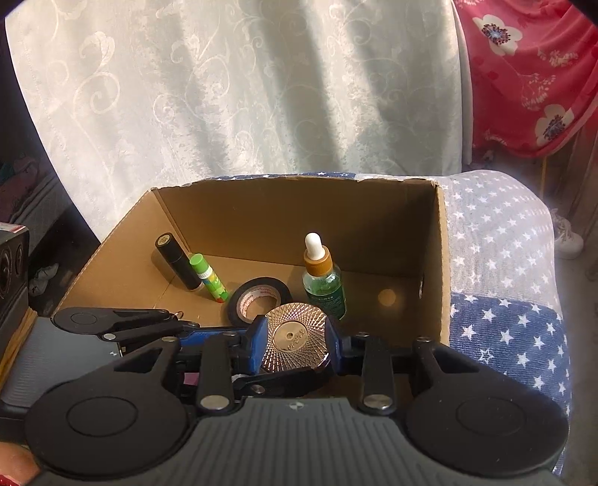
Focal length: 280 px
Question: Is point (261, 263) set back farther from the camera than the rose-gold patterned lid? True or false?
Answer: True.

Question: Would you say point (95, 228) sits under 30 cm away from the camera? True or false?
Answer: False.

